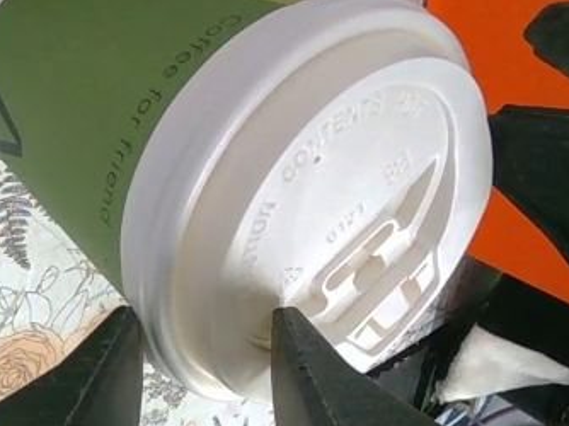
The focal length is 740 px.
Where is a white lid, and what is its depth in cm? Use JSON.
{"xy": [314, 179], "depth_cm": 12.9}
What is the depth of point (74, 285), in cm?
26.6
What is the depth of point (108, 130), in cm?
14.0
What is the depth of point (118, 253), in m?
0.138
